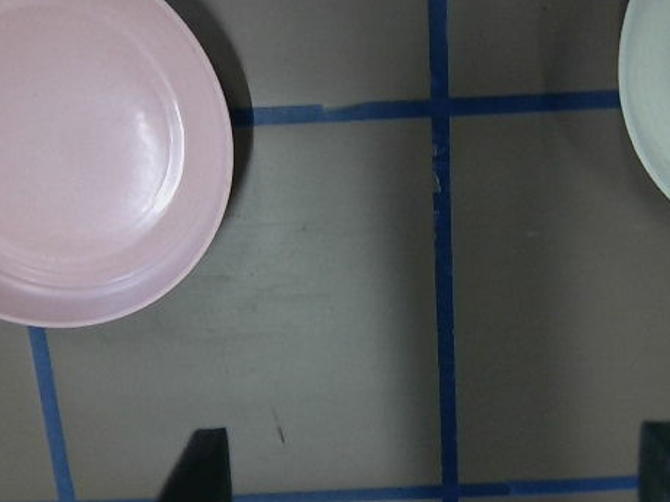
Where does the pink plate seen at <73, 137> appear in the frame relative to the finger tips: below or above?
The pink plate seen at <73, 137> appears above the finger tips in the frame.
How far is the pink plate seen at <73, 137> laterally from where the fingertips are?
Just about 6.4in to the left.
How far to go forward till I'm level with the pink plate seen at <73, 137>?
I'd say 7.0in.
